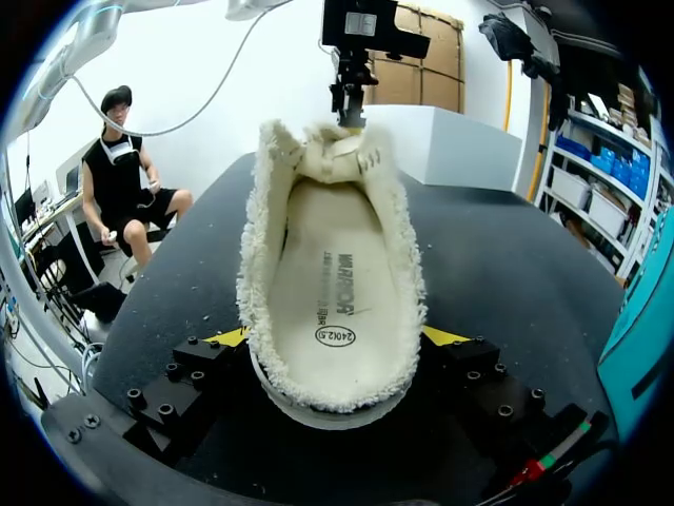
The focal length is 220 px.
Camera-wise, the spot at [458, 199] or the spot at [360, 329], which is closer? Answer in a sentence.
Answer: That's the spot at [360, 329].
depth check: the spot at [445, 82] vs the cream insole at [332, 296], which is farther
Tell me briefly.
Answer: The spot at [445, 82], I'd say.
Quick one: depth of the spot at [191, 159] (m)? Tell me briefly.
Answer: 1.242 metres.
